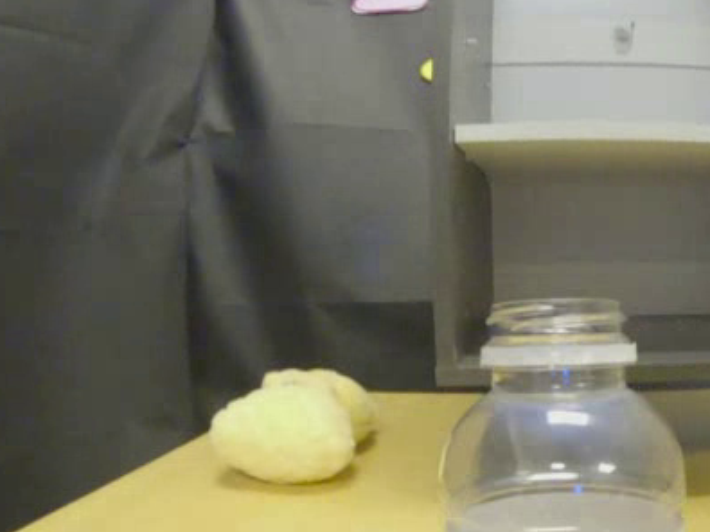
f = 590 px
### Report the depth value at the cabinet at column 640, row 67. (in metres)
Around 0.660m

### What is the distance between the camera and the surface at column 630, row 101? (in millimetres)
Around 664mm

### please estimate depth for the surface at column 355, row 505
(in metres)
Around 0.469m

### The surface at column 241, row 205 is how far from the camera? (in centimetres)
Around 123.8cm

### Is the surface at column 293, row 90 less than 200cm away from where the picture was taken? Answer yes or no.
Yes

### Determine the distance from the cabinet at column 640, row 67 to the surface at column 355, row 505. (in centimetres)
Around 68.8cm

